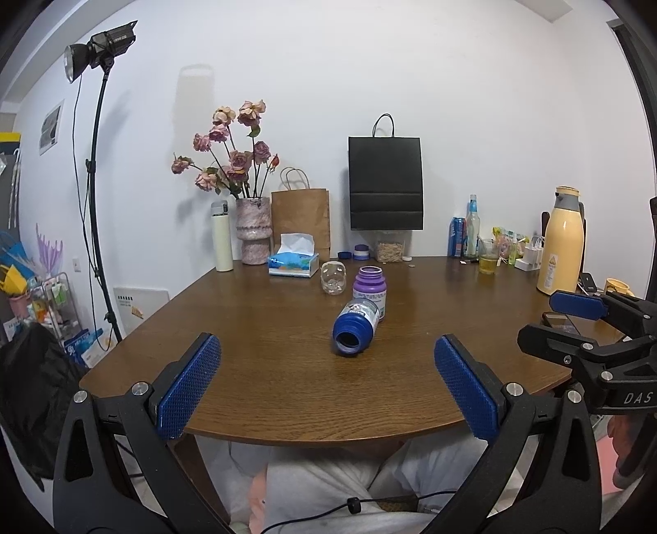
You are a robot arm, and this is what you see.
**The blue jar at pixel (354, 327) width?**
Approximately 5.9 centimetres.

**How far do you reckon the blue jar at pixel (354, 327) is from the purple jar at pixel (370, 286)?**
Approximately 11.1 centimetres.

**depth from camera for the tissue box at pixel (283, 264)**
Approximately 73.5 centimetres.

**What's the z-distance of the blue jar at pixel (354, 327) from the camera?**
Approximately 35.1 centimetres.

**From where this photo was taken, how far away is the purple jar at pixel (370, 286)?**
Approximately 44.3 centimetres.

